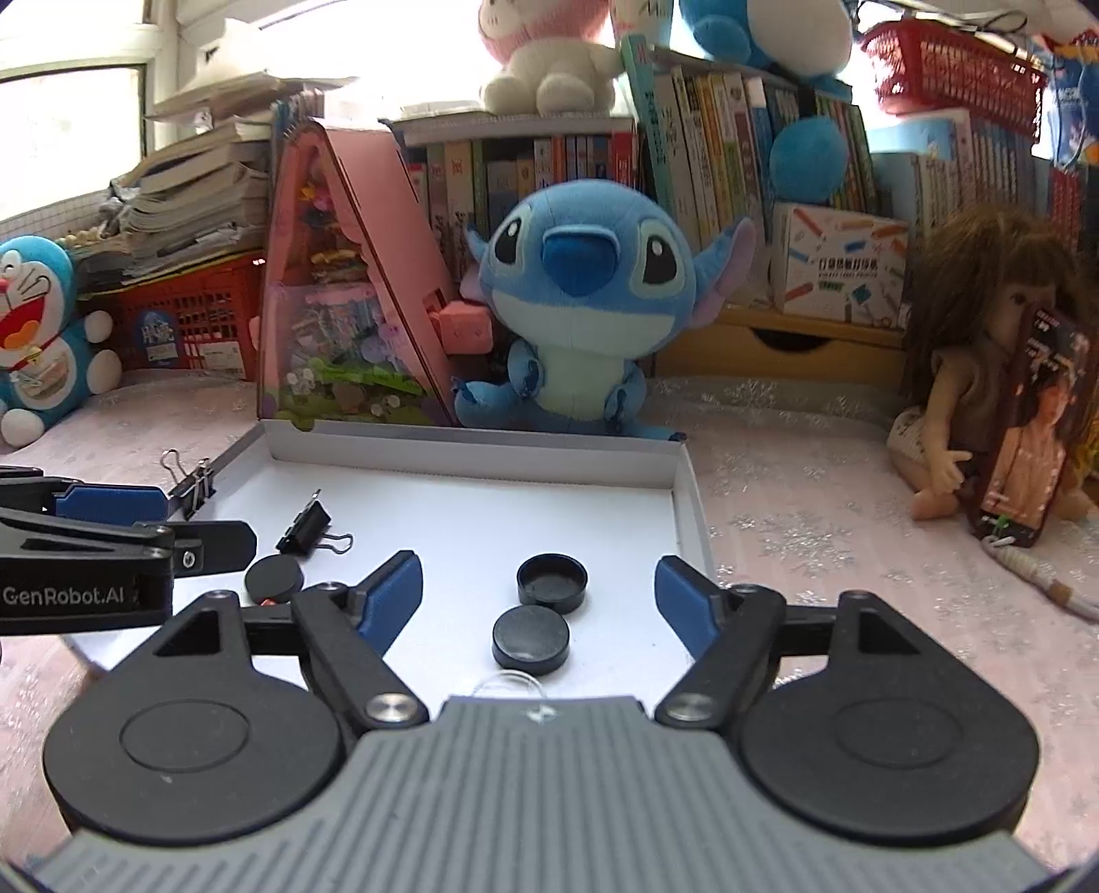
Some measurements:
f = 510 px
### Which way would you flick the solid black puck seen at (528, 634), right or left from the camera's view, to widen its gap to the long-haired doll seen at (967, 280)?
left

### Which side edge of the image is the solid black puck not nearer to than the long-haired doll, left or right?
right

